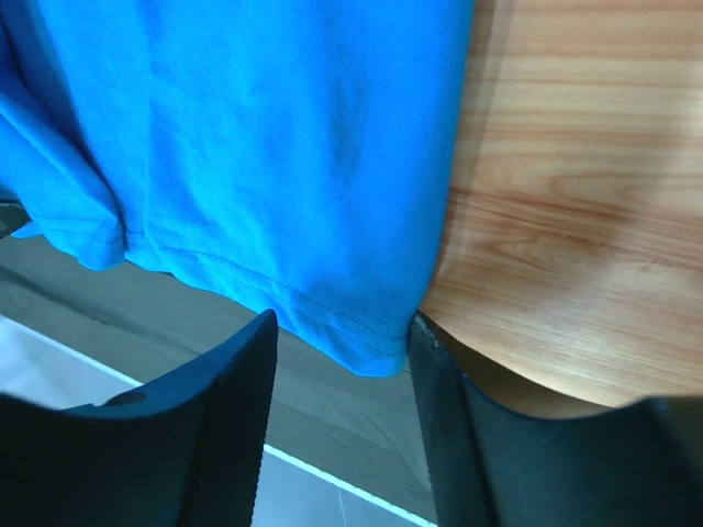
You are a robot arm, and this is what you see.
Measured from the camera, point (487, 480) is 2.6 inches away.
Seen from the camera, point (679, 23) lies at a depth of 2.9 inches.
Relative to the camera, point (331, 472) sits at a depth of 9.3 inches.
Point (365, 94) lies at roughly 4.0 inches from the camera.
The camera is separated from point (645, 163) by 3.5 inches.
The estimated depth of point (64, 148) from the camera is 6.4 inches.
